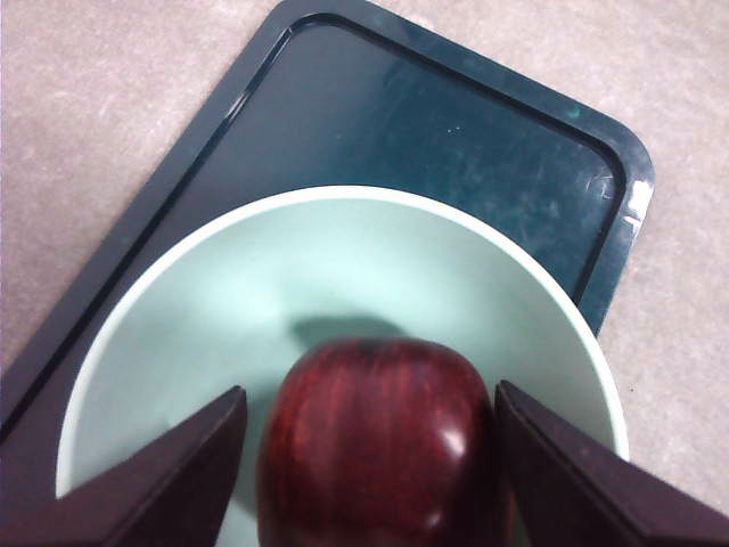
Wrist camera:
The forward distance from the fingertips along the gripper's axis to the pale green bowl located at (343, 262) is 0.045 metres.
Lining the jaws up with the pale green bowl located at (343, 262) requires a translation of 0.010 metres left and 0.019 metres up.
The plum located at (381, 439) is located 0.022 metres from the end effector's fingertips.
